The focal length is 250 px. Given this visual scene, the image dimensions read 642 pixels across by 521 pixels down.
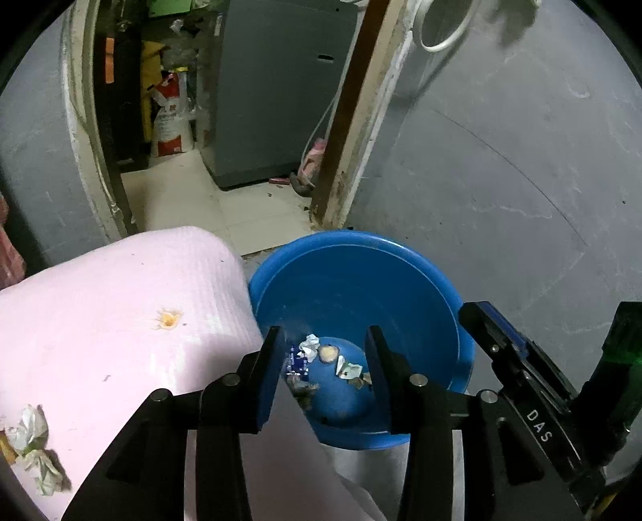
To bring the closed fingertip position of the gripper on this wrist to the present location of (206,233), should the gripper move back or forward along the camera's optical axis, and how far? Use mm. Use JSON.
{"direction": "forward", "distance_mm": 51}

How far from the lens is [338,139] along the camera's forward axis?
0.699 meters

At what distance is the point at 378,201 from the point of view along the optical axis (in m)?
0.832

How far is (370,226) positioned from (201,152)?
94.7 cm

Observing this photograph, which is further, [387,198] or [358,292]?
[387,198]

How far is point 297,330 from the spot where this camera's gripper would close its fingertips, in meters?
0.321

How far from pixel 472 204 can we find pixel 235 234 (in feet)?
2.519

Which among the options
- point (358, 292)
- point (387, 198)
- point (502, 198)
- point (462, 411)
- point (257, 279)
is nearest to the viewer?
point (462, 411)

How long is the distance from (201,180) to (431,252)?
101.4cm

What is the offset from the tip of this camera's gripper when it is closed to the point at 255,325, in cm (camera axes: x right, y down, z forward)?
(-4.4, 0.2, 2.6)

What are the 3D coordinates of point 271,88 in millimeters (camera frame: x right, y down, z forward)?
(-181, -649, 691)

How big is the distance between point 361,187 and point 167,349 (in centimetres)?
79.1

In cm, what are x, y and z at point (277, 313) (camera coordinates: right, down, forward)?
(-6.3, 6.2, 34.3)

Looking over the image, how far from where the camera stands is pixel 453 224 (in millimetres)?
598

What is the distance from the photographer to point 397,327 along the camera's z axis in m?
0.384

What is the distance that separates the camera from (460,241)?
0.593 metres

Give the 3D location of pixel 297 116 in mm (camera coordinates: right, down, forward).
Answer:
(-99, -611, 840)

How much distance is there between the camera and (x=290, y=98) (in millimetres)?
758

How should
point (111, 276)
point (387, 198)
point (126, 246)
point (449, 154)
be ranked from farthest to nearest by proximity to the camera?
point (387, 198), point (449, 154), point (126, 246), point (111, 276)

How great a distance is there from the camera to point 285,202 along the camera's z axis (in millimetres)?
1006

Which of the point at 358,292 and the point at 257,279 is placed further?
the point at 358,292

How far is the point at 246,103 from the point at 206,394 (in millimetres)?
916

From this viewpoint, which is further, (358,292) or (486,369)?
(486,369)

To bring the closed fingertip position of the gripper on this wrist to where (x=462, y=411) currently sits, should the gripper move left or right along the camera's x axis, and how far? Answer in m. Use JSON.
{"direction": "right", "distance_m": 0.045}

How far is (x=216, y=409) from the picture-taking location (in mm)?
62

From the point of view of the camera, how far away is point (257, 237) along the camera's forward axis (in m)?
0.861

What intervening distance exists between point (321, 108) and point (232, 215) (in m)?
0.572
